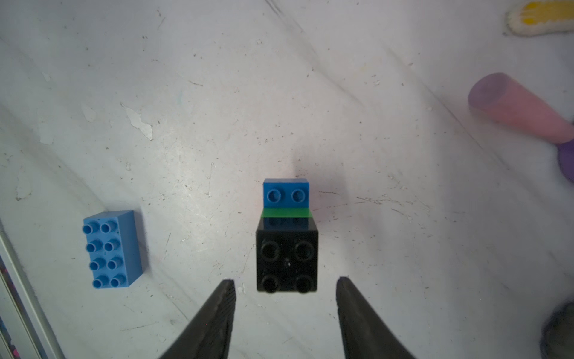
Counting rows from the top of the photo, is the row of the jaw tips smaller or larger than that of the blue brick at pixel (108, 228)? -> larger
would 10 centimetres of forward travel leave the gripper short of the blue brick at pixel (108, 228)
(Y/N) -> N
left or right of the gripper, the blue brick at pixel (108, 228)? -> left
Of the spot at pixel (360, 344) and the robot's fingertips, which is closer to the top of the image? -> the robot's fingertips
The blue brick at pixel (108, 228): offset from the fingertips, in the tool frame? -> 16.0 centimetres to the left / 3.4 centimetres down / 7.9 centimetres forward
